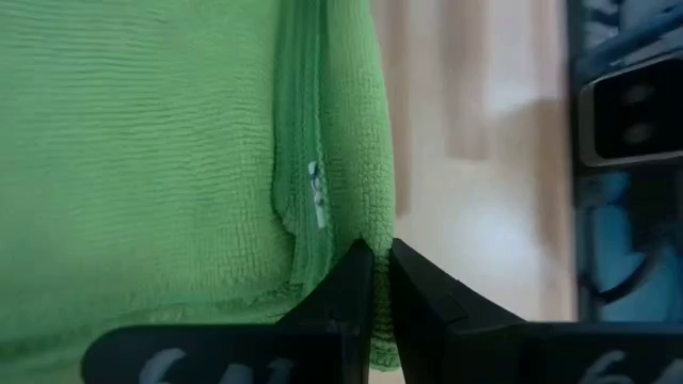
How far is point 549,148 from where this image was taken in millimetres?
174

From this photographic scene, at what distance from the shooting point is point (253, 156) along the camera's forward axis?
4.39 inches

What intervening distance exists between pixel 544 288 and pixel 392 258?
0.387 feet

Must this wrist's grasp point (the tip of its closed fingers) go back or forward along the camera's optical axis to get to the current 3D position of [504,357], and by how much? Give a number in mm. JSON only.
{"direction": "back", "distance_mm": 69}

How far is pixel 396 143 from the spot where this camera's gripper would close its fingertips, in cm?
5.3

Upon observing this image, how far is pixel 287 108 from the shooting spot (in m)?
0.11

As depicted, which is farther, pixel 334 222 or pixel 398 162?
pixel 398 162

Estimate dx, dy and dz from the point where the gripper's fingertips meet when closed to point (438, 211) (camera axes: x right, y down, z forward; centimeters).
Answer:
(3.0, -1.2, 3.8)

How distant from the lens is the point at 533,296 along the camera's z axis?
16.5 cm

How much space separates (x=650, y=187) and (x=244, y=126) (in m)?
0.18

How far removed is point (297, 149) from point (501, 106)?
108 mm

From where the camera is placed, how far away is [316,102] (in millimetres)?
109

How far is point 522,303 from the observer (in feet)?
0.53

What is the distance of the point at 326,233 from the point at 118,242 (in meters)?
0.06

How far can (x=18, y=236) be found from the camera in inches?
3.63

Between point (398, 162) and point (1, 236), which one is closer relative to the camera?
point (1, 236)

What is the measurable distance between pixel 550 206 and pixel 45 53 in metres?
0.21

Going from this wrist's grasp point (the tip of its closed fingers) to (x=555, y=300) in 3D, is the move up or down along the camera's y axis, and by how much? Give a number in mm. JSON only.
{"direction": "down", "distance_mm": 33}

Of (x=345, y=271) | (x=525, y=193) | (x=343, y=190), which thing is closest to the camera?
(x=345, y=271)

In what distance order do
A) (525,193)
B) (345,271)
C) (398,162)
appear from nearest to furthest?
(345,271) < (398,162) < (525,193)

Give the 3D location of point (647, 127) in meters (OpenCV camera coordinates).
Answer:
(0.132, -0.030, 0.148)

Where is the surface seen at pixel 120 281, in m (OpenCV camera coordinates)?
(-0.065, 0.025, 0.099)

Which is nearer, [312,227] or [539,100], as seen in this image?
[312,227]

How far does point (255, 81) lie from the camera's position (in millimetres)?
115

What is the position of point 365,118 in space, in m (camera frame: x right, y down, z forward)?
(0.006, -0.022, 0.101)

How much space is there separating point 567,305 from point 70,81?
22.3 centimetres

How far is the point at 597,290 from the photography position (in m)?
0.18
